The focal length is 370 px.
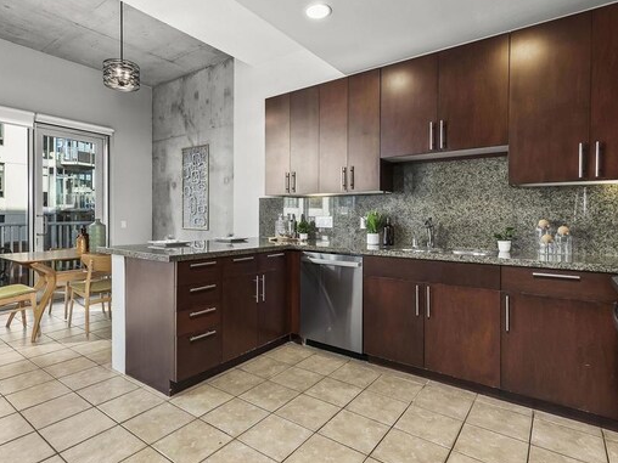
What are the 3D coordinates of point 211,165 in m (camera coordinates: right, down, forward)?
(-1.33, -0.89, 4.93)

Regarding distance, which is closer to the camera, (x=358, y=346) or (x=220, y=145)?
(x=358, y=346)

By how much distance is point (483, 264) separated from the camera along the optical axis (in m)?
2.49

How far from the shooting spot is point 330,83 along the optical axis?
11.3 ft

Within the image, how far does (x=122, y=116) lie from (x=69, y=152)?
3.05 ft

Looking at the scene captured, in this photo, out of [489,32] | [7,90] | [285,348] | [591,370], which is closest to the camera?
[591,370]

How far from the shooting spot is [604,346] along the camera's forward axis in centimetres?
216

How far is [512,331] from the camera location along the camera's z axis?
2428 millimetres

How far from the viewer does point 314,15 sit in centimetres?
247

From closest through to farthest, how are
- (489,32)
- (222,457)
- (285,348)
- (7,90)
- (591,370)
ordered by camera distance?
(222,457)
(591,370)
(489,32)
(285,348)
(7,90)

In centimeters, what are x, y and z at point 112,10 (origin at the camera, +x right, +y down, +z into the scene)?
(-194, -218, 350)

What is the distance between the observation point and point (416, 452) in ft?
6.35

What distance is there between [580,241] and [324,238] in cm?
207

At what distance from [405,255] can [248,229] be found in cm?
224

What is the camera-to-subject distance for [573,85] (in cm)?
241

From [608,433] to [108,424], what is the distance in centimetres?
275

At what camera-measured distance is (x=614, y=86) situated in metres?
2.29

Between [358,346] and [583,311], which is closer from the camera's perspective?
[583,311]

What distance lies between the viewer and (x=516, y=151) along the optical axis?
2601 millimetres

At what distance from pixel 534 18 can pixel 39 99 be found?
524cm

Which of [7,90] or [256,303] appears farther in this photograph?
[7,90]

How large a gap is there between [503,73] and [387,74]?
2.86 ft

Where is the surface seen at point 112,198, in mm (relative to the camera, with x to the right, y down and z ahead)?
(-2915, -486, 5331)
